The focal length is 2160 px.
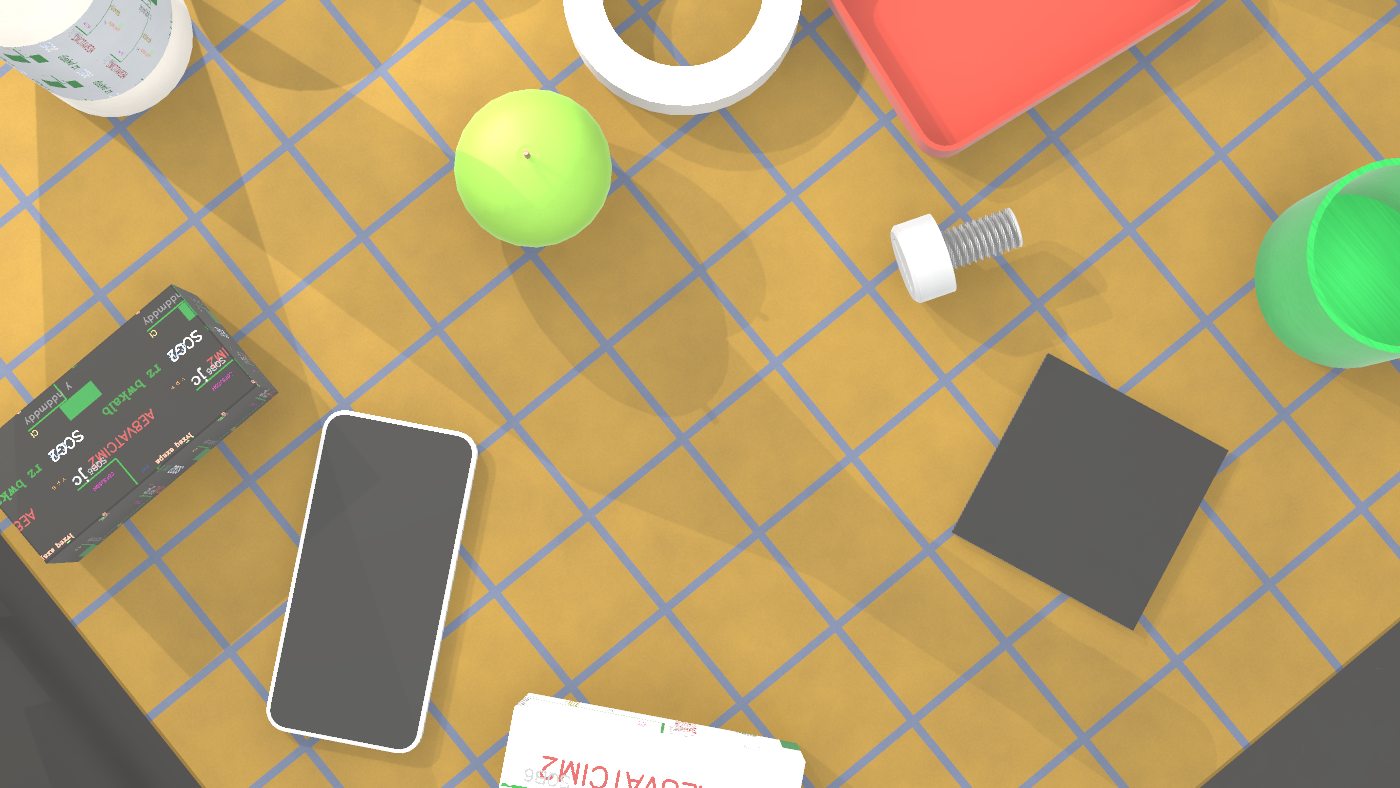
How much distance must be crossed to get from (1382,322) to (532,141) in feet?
1.33

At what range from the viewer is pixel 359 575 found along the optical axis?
1.00 metres

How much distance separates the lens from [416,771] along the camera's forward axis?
1.01 m

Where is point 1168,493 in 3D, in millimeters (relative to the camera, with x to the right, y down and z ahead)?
(219, 47, 1010)

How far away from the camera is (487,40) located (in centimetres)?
102.7

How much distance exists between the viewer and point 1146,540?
3.308 feet

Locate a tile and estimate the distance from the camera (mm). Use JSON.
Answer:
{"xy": [1090, 491], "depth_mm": 1010}

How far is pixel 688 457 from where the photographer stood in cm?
101.5

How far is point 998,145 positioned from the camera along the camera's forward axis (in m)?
1.02

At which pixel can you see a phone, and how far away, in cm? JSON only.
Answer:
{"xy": [372, 582], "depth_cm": 100.3}

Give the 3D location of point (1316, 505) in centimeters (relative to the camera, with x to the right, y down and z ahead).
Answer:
(28.9, 5.2, 101.3)

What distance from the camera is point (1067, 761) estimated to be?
3.300 feet

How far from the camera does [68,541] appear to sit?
3.155 ft

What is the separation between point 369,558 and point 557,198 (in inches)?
7.54

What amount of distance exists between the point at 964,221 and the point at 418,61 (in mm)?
270

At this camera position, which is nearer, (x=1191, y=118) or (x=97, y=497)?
(x=97, y=497)

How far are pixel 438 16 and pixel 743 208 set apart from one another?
172 millimetres
